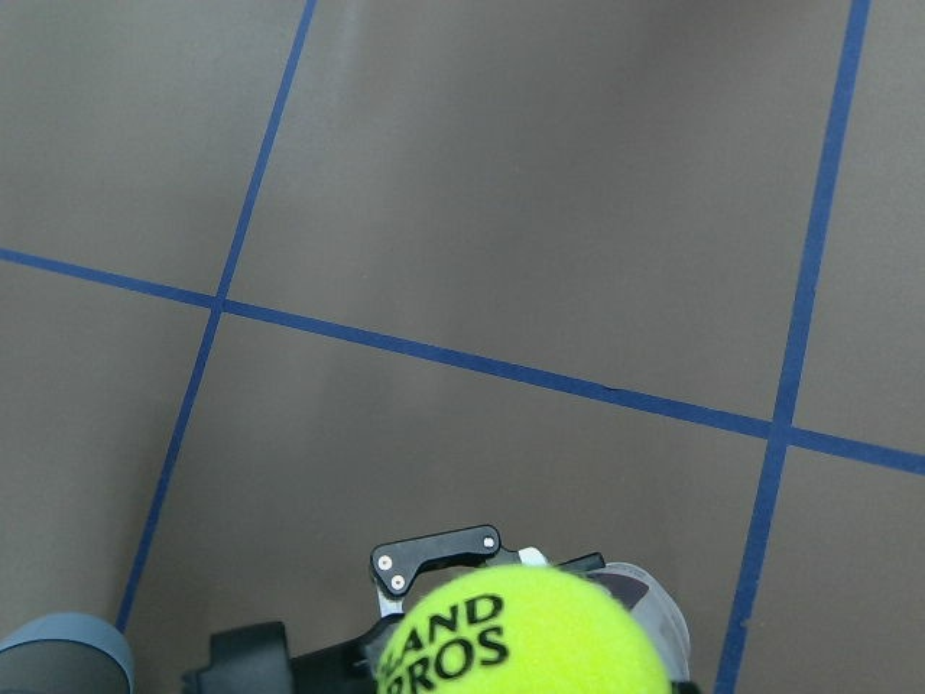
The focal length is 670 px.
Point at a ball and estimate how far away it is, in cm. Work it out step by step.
Position in the image: (502, 629)
Opposite edges: (396, 629), (642, 629)
Size in pixels = 642 − 396 = 246 px
Real size ≈ 5.5 cm
Distance from the camera = focal length × real size / size in pixels = 670 × 5.5 / 246 = 15.0 cm
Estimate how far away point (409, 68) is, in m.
0.494
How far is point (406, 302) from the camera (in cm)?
46.0
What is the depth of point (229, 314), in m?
0.510
